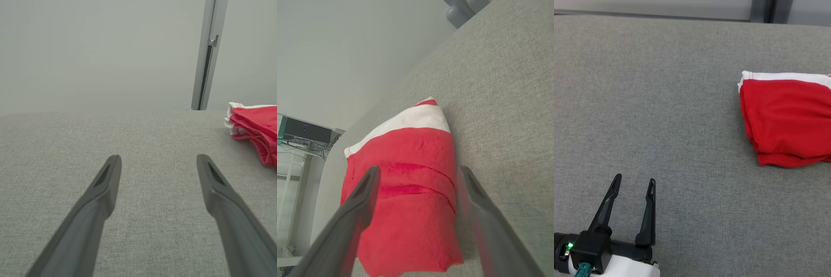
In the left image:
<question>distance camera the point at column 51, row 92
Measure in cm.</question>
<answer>Around 75 centimeters.</answer>
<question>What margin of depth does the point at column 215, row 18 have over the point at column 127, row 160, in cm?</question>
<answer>Around 33 centimeters deeper.</answer>
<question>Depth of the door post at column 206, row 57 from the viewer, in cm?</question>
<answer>It's roughly 66 centimeters from the lens.</answer>
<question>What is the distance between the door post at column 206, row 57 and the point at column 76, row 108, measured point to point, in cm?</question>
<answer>roughly 52 centimeters</answer>
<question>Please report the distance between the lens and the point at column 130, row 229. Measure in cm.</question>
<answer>Depth: 18 centimeters.</answer>
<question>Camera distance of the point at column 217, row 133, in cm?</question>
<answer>Its depth is about 32 centimeters.</answer>
